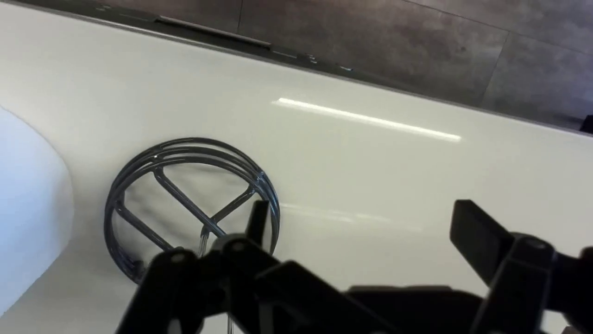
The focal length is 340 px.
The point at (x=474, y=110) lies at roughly 343 millimetres from the camera.
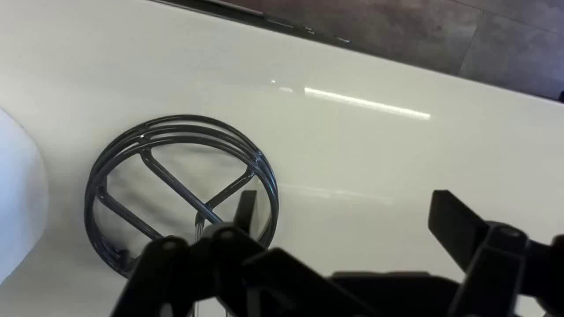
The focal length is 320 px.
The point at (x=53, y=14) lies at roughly 220 millimetres from the camera.
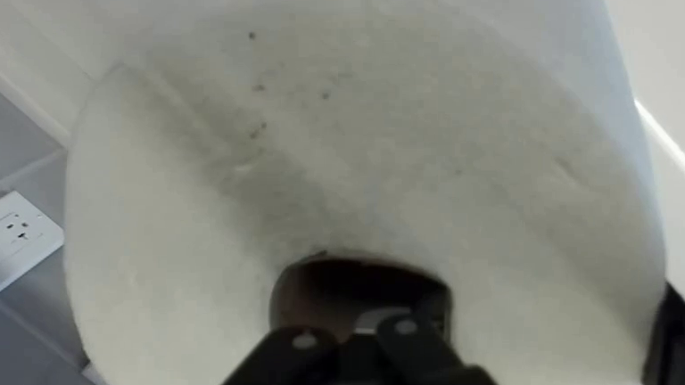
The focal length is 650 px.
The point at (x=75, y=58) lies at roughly 812 millimetres from the camera.
